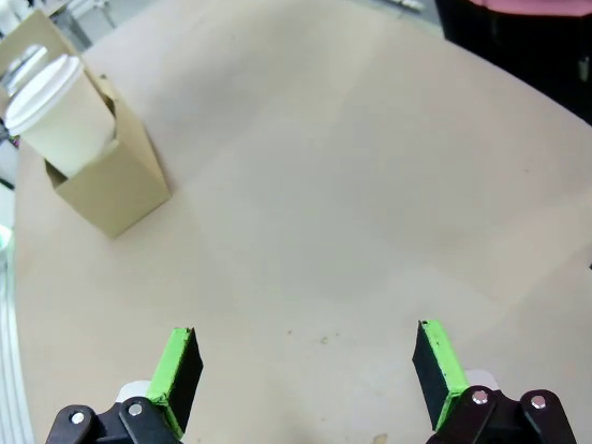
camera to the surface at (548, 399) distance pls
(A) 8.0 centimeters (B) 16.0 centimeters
A
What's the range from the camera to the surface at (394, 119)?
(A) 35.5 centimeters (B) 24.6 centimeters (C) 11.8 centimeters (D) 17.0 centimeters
A
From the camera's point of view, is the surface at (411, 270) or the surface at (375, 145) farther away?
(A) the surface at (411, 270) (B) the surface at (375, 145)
B
